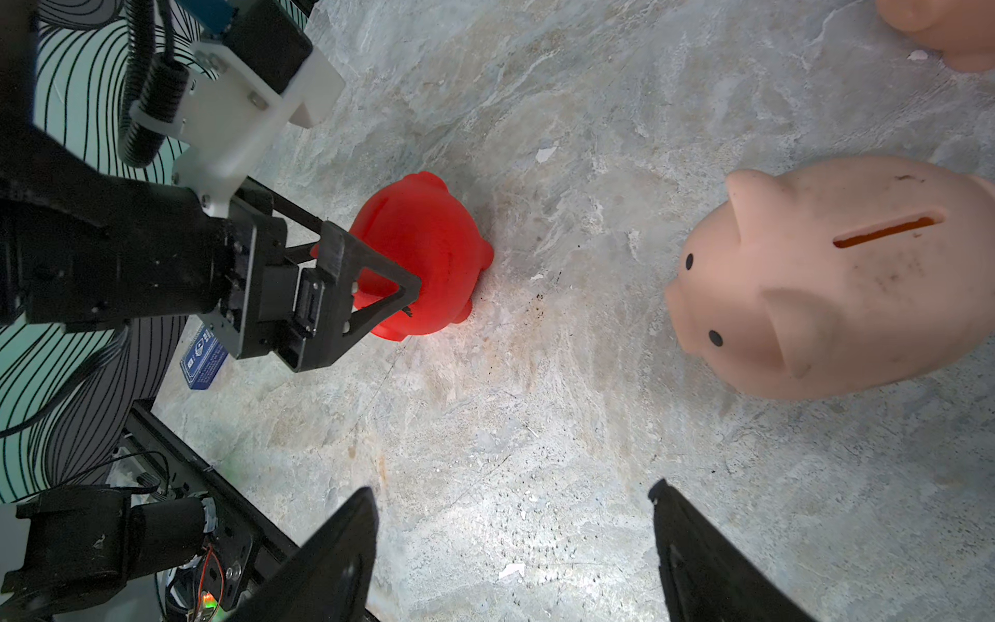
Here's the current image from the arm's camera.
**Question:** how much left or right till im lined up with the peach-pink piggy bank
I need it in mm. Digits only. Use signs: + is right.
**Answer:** +123

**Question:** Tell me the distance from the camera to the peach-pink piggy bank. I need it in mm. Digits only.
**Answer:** 131

